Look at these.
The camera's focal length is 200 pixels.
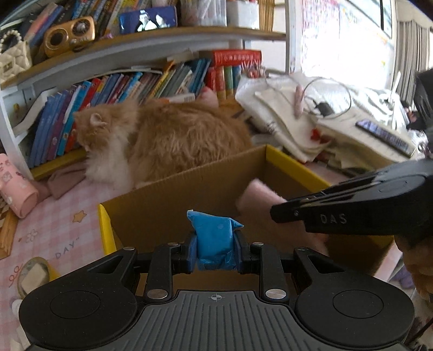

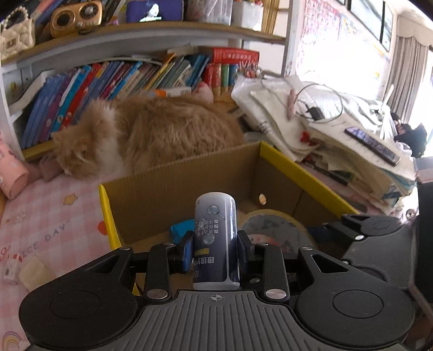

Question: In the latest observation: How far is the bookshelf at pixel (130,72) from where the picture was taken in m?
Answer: 0.47m.

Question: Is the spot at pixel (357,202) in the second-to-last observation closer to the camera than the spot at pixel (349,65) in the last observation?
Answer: Yes.

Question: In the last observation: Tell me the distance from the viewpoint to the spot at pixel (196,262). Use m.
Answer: 0.12m.

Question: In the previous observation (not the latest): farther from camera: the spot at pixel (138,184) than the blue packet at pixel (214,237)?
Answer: Yes.

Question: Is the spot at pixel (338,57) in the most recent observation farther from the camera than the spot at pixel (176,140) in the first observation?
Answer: Yes.

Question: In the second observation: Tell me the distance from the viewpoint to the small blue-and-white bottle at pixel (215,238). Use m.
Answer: 0.12m.

